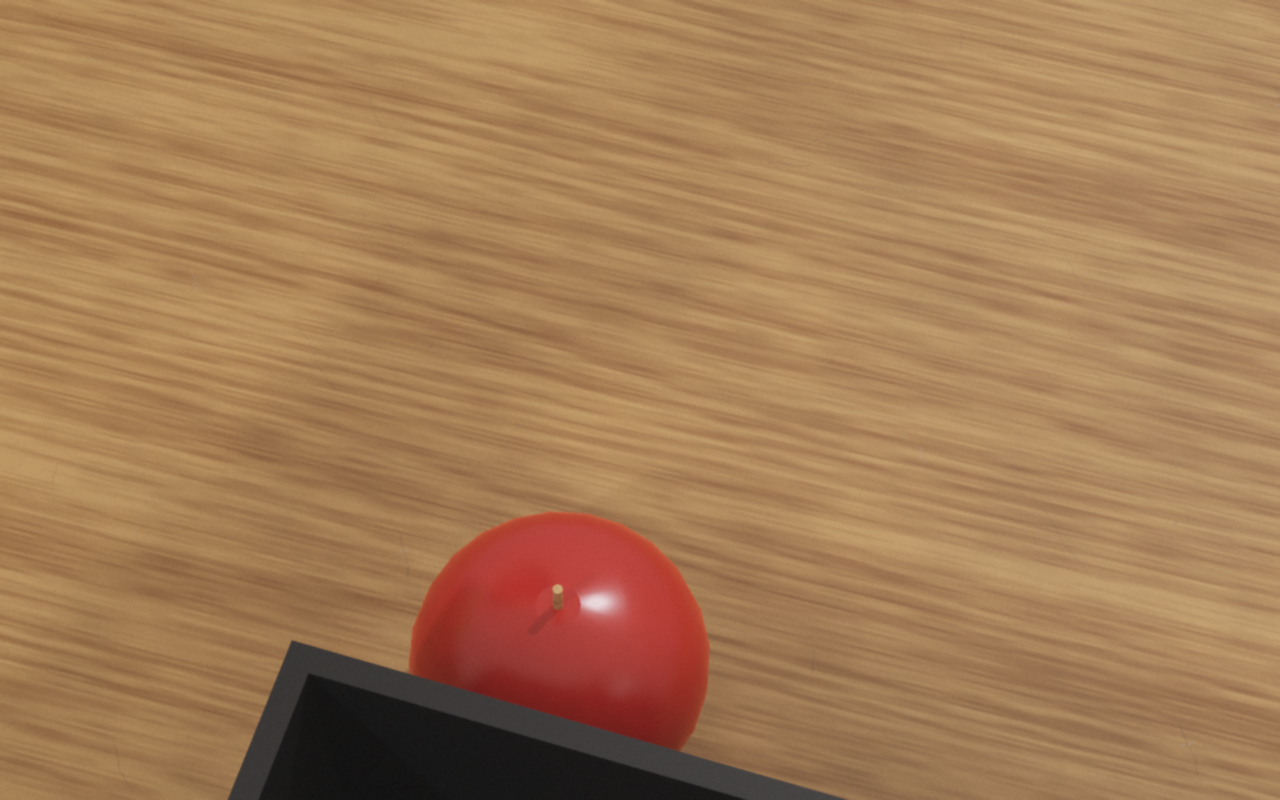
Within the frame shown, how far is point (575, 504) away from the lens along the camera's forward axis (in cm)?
67.1

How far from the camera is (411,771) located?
555 millimetres

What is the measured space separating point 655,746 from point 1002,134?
0.308 m

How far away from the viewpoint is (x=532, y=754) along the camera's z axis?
51.8 centimetres

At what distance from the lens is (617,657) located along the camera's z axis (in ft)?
1.875

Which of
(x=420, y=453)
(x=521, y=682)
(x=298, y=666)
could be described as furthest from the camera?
(x=420, y=453)

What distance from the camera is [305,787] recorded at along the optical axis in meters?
0.543

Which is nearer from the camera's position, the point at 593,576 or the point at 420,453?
the point at 593,576

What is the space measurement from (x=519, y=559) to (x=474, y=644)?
0.025m

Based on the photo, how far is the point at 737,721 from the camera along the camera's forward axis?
639 millimetres

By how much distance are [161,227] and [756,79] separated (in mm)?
201

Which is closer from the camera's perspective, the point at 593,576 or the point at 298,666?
the point at 298,666

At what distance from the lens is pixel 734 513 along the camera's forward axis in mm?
671

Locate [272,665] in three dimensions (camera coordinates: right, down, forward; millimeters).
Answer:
(-105, 76, 644)

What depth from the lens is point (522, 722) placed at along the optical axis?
20.10 inches

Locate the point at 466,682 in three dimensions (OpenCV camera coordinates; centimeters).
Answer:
(-4.4, 7.2, 57.4)

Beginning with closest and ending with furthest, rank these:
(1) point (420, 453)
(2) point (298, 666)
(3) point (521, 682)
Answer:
1. (2) point (298, 666)
2. (3) point (521, 682)
3. (1) point (420, 453)

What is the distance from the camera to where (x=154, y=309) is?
70.1 centimetres

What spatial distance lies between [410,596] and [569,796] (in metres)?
0.134

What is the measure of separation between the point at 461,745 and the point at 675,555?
5.91 inches

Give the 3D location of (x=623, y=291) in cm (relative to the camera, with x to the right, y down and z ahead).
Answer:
(-0.5, -3.4, 70.8)

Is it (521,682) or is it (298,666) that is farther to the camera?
(521,682)

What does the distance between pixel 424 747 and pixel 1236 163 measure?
1.168ft
